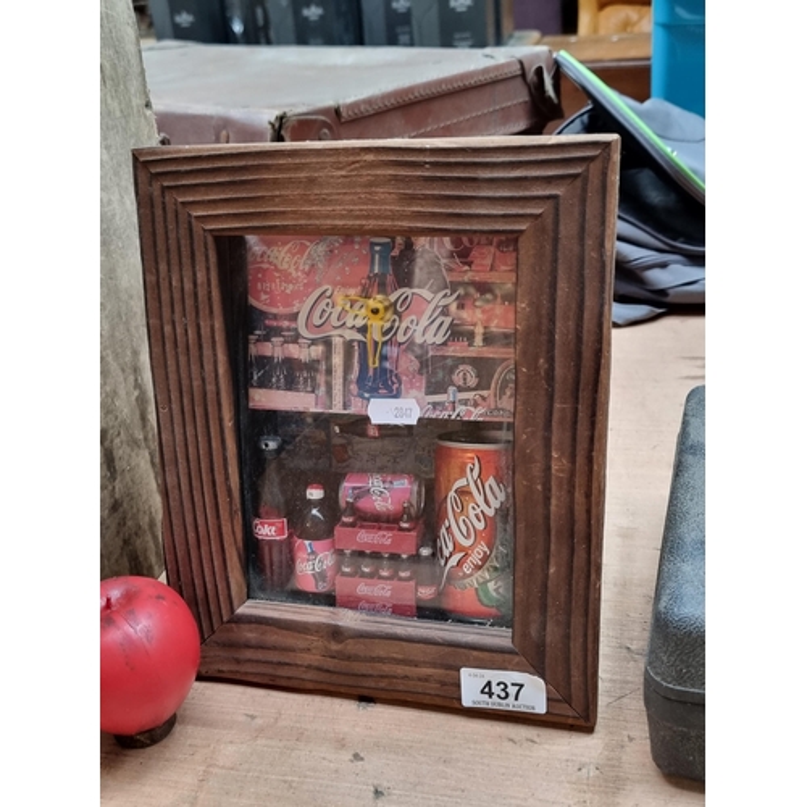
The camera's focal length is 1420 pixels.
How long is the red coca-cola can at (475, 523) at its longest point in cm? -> Around 10.3 cm
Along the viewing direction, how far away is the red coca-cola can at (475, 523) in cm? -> Around 78.5 cm
